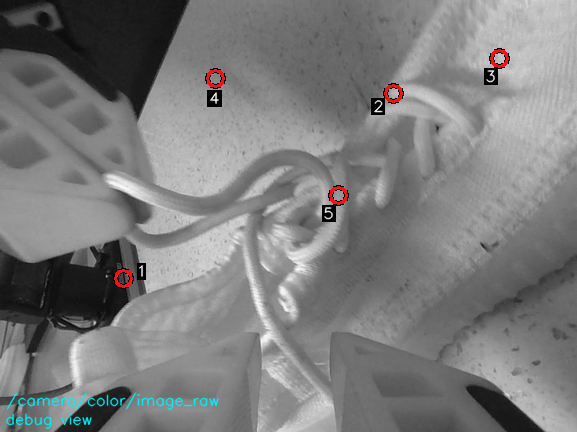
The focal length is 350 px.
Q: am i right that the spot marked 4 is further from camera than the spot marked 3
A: yes
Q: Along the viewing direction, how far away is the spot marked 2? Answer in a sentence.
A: The camera is 121mm from the spot marked 2.
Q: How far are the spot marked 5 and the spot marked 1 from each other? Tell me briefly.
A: Looks like 416mm.
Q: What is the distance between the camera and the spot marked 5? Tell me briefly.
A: Maybe 110mm.
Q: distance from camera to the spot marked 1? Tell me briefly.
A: Close to 448mm.
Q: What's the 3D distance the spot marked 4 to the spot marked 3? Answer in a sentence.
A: The distance is about 316mm.
